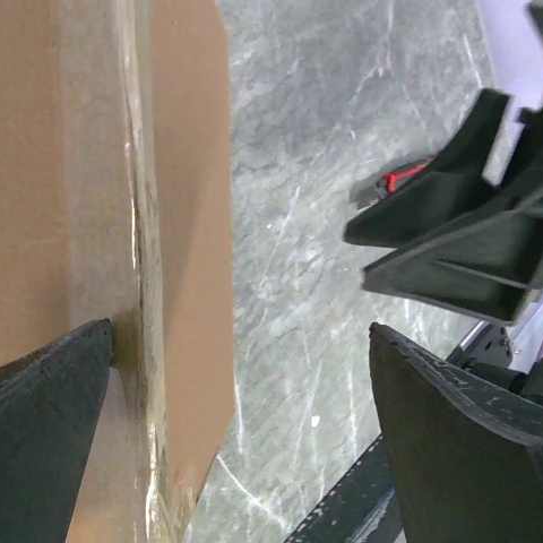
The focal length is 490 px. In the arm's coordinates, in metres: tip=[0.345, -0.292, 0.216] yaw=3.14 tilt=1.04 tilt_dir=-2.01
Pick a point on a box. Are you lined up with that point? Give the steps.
Box: pixel (92, 76)
Going straight down, the gripper lands at: (64, 302)
Gap right in the picture ≈ -0.039 m, ignoring height (the point only appears right of the landing spot because of the viewpoint)
Gap up in the picture ≈ 0.075 m
Picture right, in the arm's axes = (cos(yaw), sin(yaw)) = (cos(3.14), sin(3.14)) = (-1.000, 0.002)
Picture up, in the arm's axes = (-sin(yaw), cos(yaw)) = (-0.002, -1.000)
Move = gap right · picture right + gap up · picture up = -0.039 · (-1.000, 0.002) + 0.075 · (-0.002, -1.000) = (0.039, -0.075) m
Goal = tip + move = (0.345, -0.292) + (0.039, -0.075) = (0.384, -0.367) m
Distance to move = √(0.039² + (-0.075)²) = 0.085 m
Lined up (within 0.02 m)? 0.085 ≥ 0.02, so no
